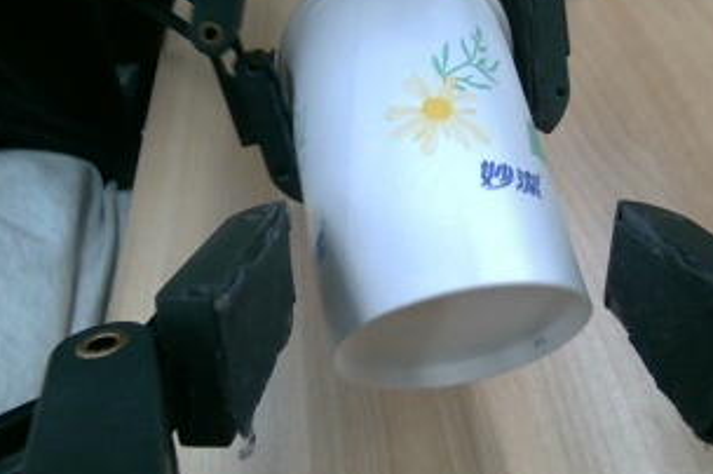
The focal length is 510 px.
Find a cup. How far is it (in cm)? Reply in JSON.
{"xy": [430, 198], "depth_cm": 8.1}
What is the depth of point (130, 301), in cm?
23.0
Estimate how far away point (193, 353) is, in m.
0.07
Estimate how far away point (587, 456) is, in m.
0.17
